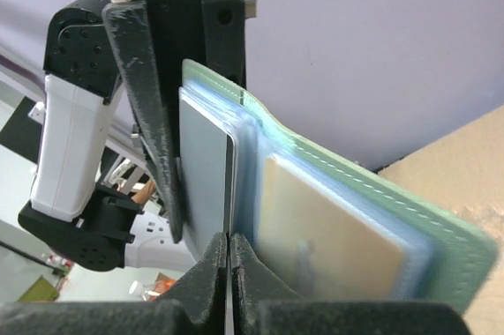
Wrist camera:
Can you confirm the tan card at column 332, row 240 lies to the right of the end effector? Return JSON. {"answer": true}
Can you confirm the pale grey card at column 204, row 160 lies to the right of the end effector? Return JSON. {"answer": false}
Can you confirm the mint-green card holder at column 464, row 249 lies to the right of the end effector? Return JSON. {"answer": true}
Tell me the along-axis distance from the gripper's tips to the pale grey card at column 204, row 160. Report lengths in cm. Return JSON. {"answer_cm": 3.0}
